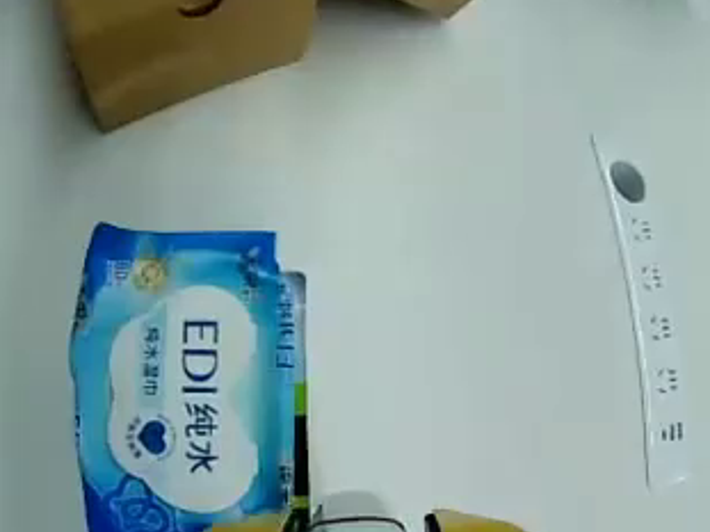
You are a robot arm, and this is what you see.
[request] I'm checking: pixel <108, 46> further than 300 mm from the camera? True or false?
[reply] False.
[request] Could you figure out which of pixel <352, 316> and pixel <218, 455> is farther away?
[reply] pixel <352, 316>
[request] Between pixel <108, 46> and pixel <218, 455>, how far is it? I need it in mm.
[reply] 221
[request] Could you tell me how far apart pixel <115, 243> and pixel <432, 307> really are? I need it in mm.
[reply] 187
